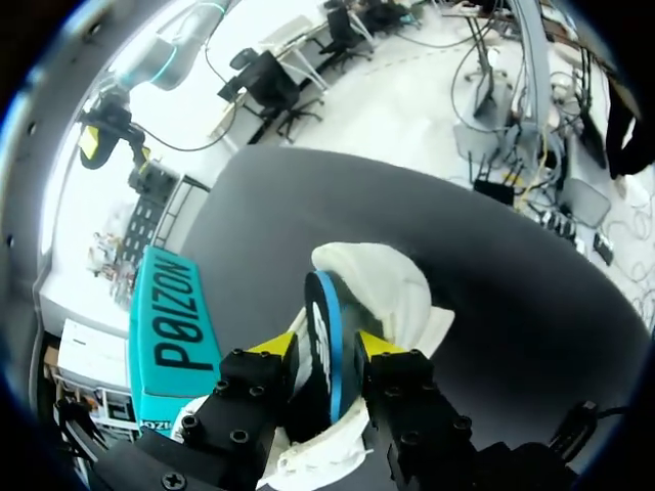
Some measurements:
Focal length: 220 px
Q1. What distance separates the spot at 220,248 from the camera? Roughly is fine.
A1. 45 centimeters

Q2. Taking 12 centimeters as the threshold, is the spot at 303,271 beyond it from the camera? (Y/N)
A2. Y

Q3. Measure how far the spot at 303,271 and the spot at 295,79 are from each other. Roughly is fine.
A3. 339 centimeters

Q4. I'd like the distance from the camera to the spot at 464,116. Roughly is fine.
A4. 64 centimeters

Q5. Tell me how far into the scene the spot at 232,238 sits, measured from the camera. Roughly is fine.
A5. 43 centimeters

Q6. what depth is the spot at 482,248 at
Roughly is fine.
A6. 16 centimeters

